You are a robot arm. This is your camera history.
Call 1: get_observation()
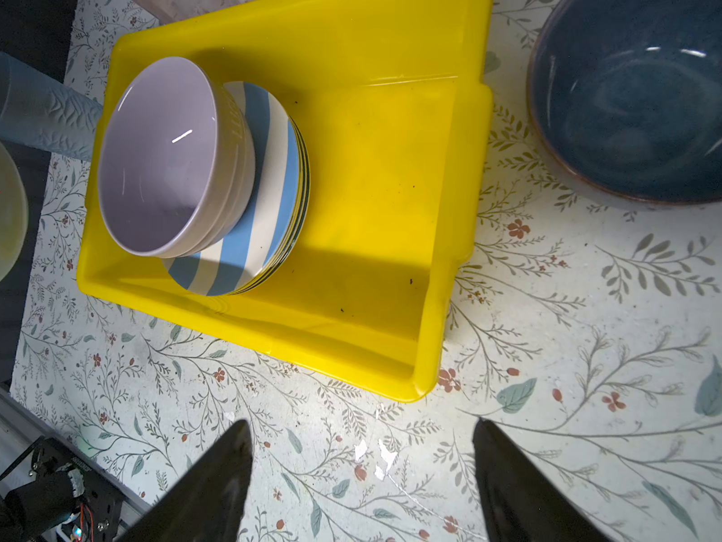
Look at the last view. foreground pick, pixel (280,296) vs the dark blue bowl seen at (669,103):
the dark blue bowl seen at (669,103)
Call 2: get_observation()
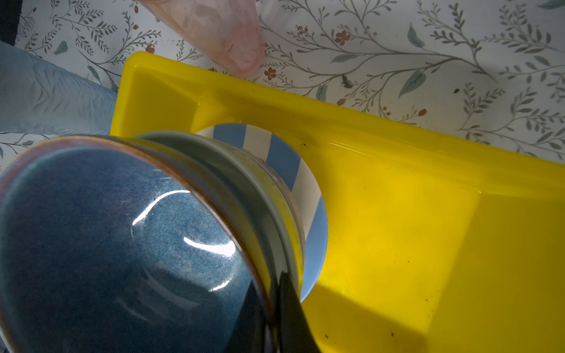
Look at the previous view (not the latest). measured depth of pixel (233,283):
287 mm
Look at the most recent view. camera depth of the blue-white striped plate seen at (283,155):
199 mm
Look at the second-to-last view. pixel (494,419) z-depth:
235 mm
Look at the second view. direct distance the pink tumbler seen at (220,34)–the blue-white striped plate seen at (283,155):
112 mm
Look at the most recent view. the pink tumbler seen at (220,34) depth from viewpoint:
166 mm
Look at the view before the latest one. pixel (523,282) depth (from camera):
233 mm
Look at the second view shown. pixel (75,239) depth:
110 mm
